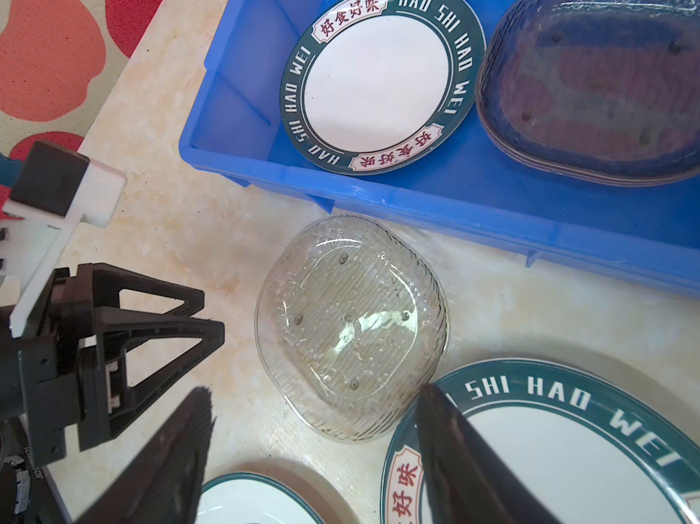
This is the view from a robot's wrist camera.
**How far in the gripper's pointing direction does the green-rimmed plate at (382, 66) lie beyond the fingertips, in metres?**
0.27 m.

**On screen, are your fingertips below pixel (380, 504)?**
No.

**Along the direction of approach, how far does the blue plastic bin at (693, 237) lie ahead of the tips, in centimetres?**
11 cm.

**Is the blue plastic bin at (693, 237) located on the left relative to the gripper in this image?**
No.

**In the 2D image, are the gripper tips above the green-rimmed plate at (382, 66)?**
No.

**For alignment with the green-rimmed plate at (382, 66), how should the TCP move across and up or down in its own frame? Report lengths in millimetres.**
Right by 67 mm, up by 61 mm.

